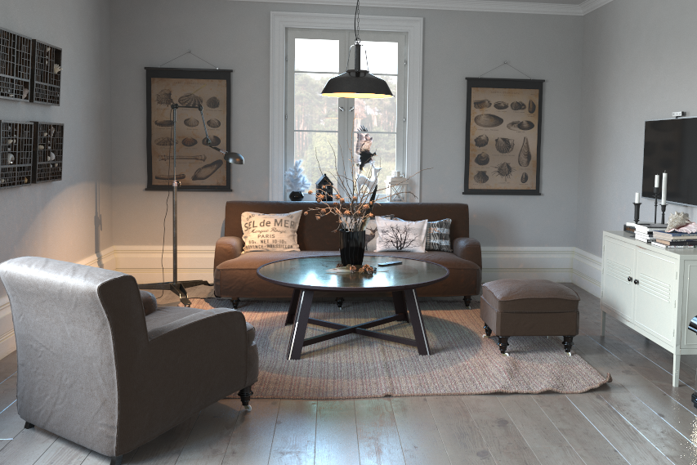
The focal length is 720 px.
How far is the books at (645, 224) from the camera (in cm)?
509.3
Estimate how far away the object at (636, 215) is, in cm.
486.7
